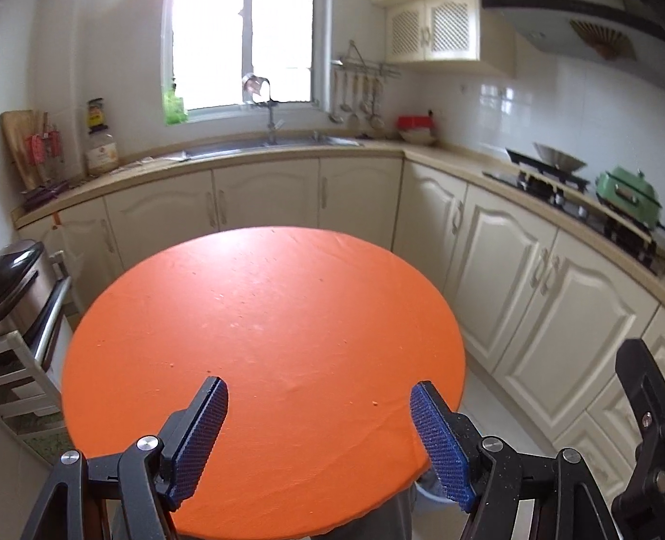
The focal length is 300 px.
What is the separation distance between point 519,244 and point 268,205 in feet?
3.34

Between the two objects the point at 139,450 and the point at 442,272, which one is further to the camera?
the point at 442,272

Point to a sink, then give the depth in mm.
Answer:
(268, 140), 1463 mm

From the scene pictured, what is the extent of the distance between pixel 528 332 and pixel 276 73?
1.81 m

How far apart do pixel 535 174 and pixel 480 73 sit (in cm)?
78.7

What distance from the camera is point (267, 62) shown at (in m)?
1.42

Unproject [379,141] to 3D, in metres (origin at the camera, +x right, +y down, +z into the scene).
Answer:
(0.275, -0.754, 1.629)

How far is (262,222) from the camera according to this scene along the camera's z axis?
4.287 ft

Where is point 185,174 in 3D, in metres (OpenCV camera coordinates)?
(-0.561, -0.389, 1.036)

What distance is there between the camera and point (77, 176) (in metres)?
1.05

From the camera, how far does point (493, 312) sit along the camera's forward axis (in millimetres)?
1087

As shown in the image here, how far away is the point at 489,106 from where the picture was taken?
130.1 centimetres

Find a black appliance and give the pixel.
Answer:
[0,306]

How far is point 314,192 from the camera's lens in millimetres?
1345

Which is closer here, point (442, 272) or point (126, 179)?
point (126, 179)

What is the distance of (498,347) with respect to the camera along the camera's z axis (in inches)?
42.58

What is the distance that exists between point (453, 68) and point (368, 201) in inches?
38.59

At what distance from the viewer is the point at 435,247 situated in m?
1.34

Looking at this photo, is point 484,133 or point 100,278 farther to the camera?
point 484,133

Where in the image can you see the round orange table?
(268, 334)
